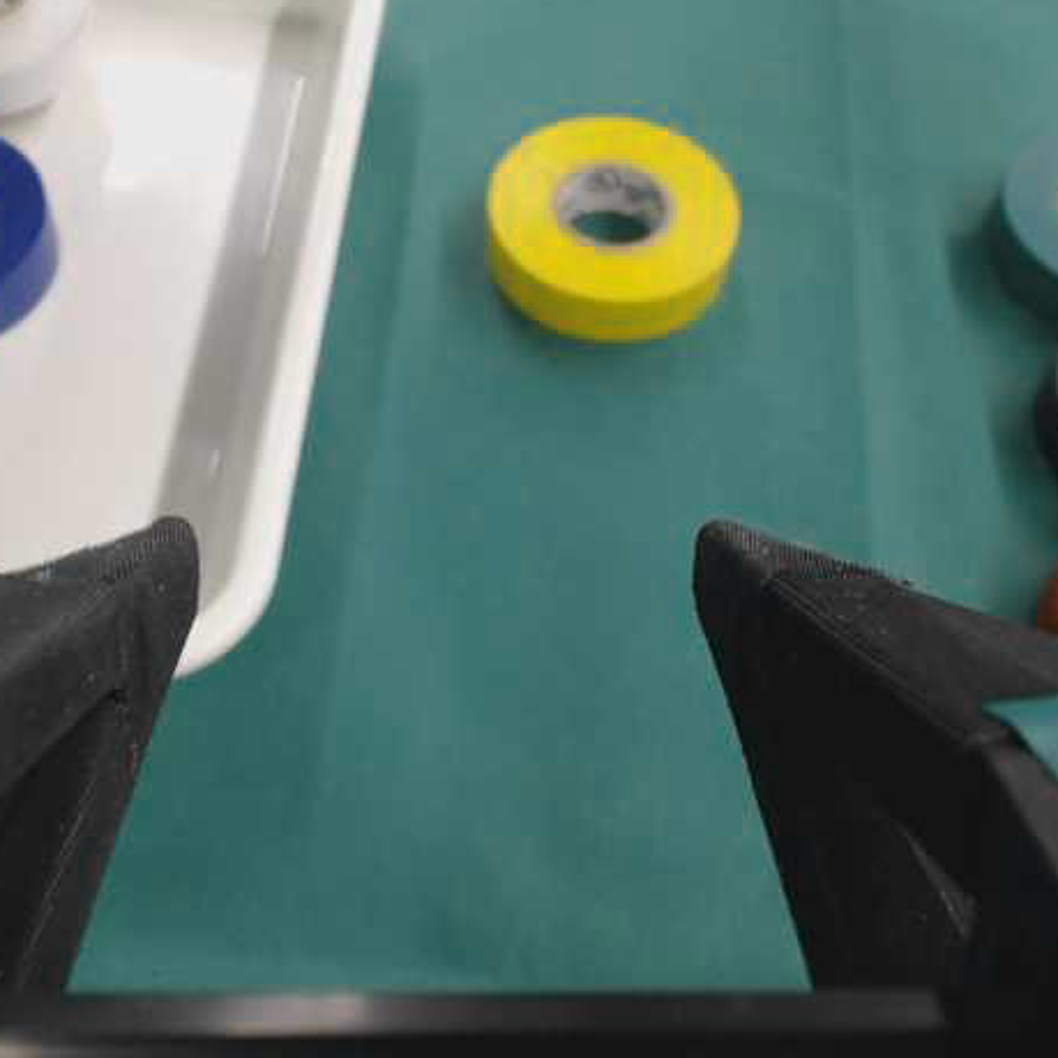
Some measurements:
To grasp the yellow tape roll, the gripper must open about 7.4 cm.
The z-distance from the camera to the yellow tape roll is 45.7 cm.
